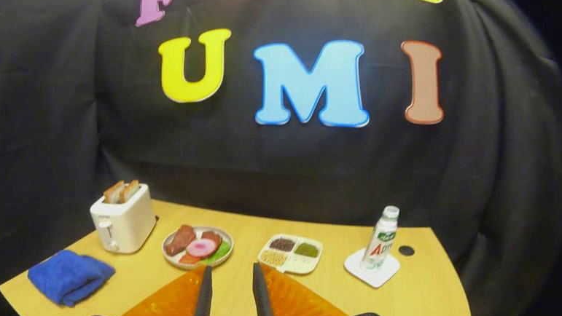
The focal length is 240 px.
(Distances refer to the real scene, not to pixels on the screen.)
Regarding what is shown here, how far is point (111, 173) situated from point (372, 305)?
127.7 centimetres

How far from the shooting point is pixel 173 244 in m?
0.57

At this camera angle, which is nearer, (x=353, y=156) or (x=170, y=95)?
(x=353, y=156)

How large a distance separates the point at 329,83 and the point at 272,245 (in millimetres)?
592

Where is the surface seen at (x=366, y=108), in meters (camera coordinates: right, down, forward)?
(0.277, -0.182, 0.718)

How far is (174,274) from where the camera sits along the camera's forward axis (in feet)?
1.58

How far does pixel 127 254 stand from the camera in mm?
524

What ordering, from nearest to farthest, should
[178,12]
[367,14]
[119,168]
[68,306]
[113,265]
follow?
[68,306] → [113,265] → [367,14] → [178,12] → [119,168]

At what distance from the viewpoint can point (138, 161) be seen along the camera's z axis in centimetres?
94.8

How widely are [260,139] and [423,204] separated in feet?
2.11

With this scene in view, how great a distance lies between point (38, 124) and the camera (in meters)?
0.61

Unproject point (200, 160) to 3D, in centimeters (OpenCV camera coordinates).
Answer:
(-30.8, 0.9, 87.8)

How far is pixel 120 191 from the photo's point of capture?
0.58 meters

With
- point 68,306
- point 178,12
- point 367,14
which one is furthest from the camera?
point 178,12

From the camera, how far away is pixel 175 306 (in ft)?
0.27

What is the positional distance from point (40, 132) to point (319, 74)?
114.2cm

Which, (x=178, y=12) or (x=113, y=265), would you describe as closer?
(x=113, y=265)

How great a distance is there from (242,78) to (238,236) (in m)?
0.61

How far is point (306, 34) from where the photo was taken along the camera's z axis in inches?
27.76

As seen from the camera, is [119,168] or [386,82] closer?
[386,82]

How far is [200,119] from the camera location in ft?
2.77

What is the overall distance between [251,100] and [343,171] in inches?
16.05

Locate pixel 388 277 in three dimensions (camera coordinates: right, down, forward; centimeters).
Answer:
(28.5, 32.4, 47.7)
